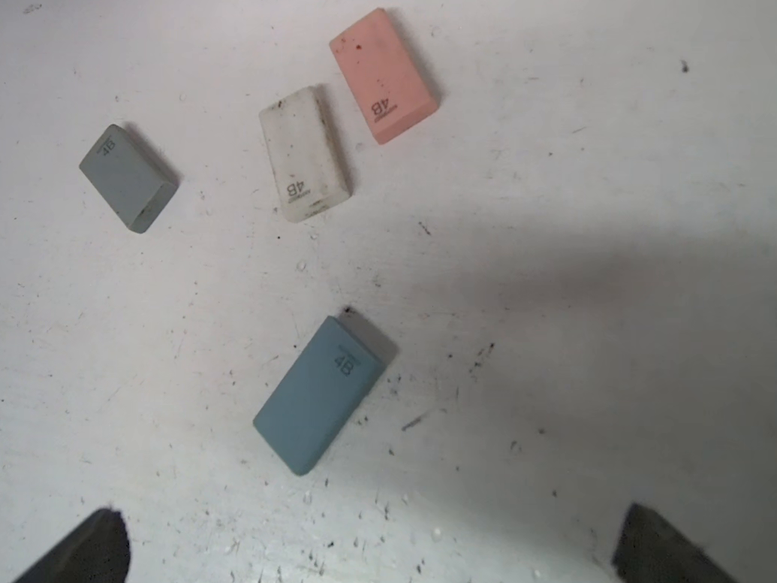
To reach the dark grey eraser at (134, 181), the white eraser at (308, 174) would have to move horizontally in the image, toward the left.
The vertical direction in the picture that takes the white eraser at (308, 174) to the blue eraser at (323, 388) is down.
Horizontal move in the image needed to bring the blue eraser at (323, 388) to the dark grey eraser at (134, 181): left.
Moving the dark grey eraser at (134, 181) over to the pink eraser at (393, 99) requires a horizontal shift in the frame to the right.
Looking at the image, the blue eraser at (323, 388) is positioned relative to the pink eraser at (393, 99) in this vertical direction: down.
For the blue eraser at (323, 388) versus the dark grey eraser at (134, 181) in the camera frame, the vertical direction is down.
